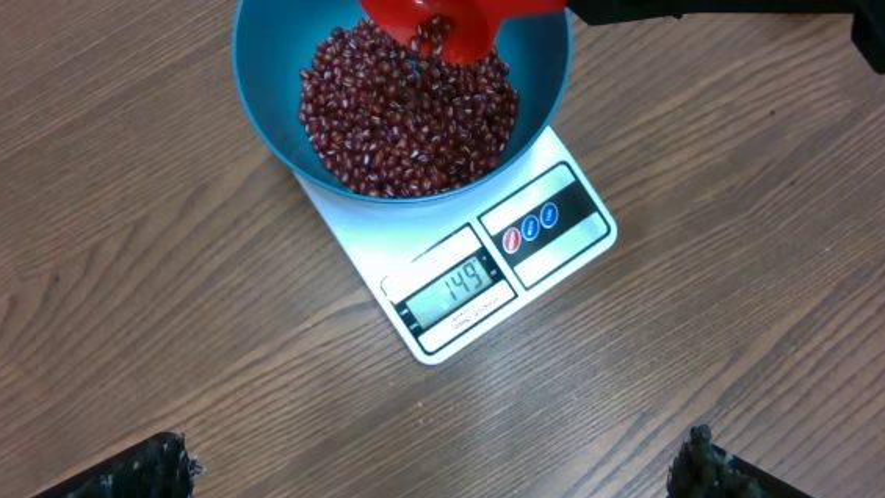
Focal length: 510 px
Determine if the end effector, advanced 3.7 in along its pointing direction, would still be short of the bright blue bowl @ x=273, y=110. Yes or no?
Yes
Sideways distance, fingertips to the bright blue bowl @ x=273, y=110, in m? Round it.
0.09 m to the left or so.
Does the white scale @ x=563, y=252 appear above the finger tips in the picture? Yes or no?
Yes.
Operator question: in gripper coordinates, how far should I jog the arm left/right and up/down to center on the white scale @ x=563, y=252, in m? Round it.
Move 0.08 m to the right and 0.05 m down.
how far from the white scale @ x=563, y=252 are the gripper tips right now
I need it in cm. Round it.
Roughly 24 cm.
